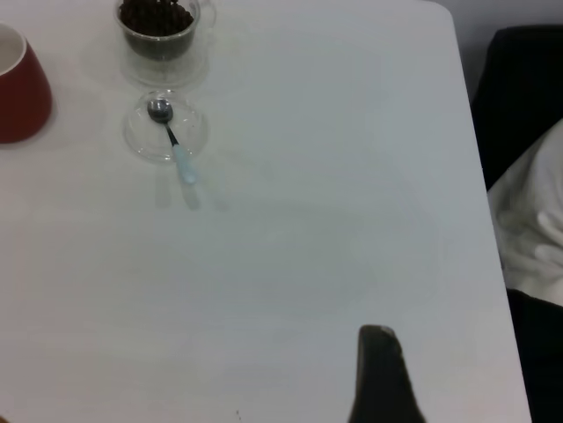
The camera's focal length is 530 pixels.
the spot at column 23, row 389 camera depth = 0.432 metres
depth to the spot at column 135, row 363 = 0.451 metres
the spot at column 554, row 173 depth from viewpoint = 0.642 metres
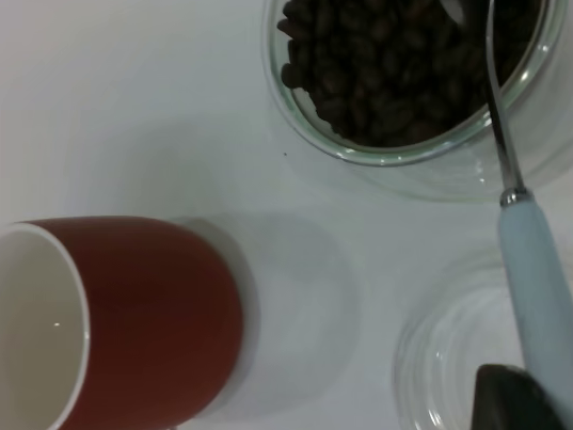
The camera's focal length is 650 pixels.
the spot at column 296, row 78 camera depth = 0.197 metres
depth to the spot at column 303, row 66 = 0.197 metres
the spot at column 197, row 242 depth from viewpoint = 0.284 metres
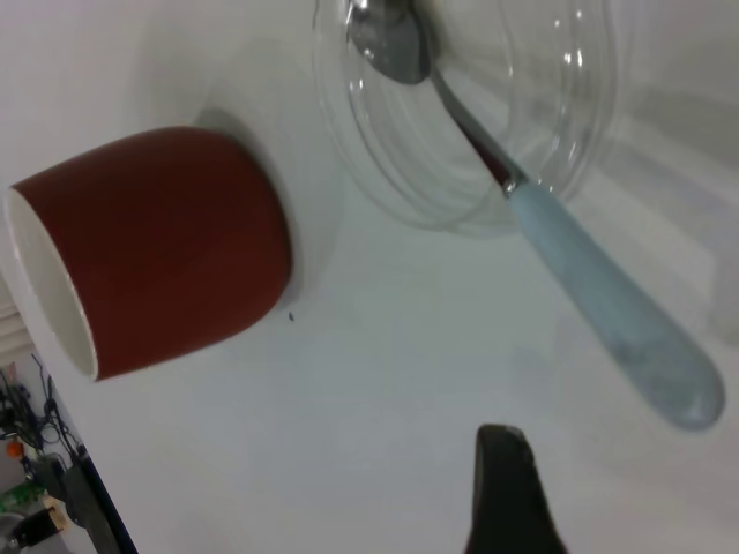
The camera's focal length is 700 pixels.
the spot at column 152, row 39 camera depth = 0.326 metres
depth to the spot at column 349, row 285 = 0.275 metres
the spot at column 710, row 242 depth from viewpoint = 0.156 metres
